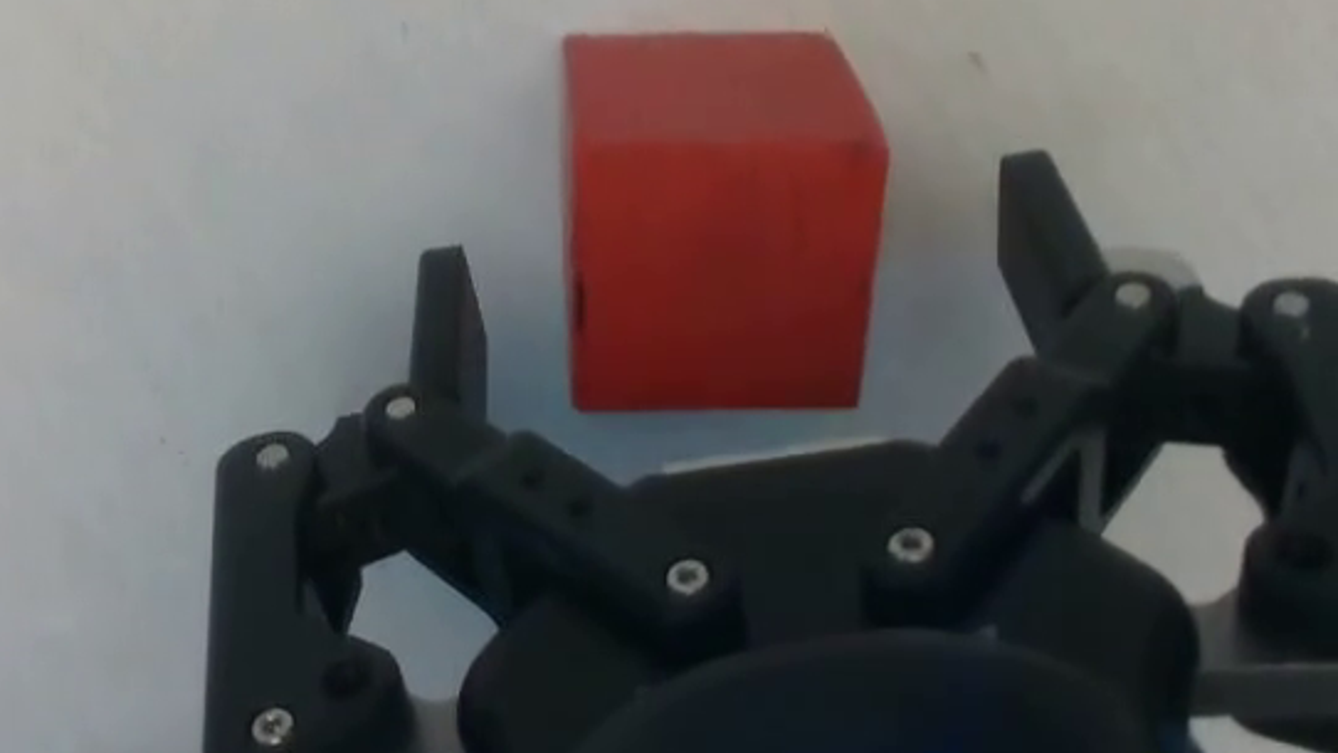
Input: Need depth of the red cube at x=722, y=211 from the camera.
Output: 23.5 cm
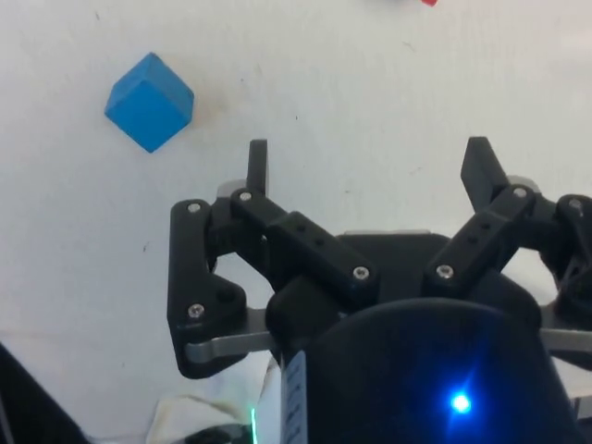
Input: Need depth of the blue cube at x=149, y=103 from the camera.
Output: 45.0 cm
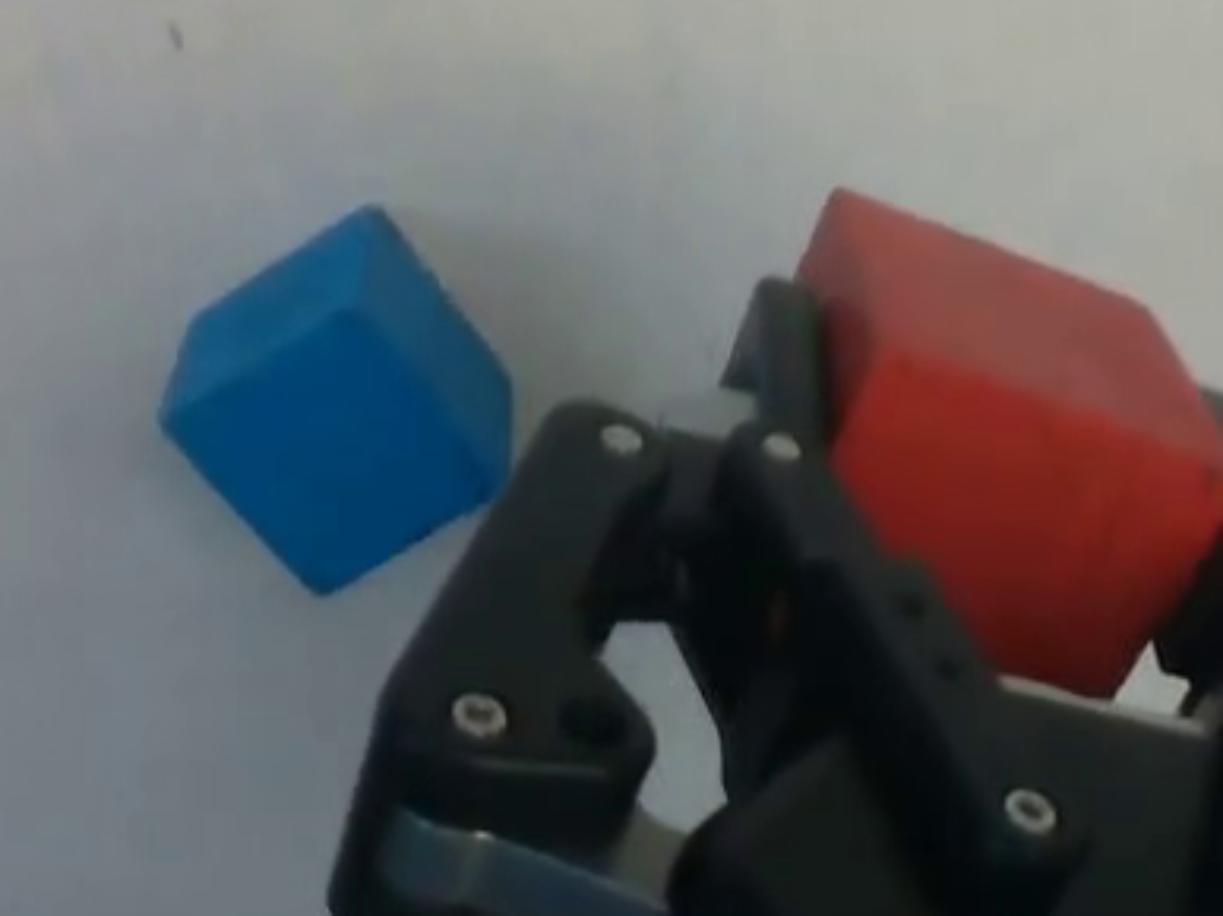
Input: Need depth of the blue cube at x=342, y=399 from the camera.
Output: 37.3 cm
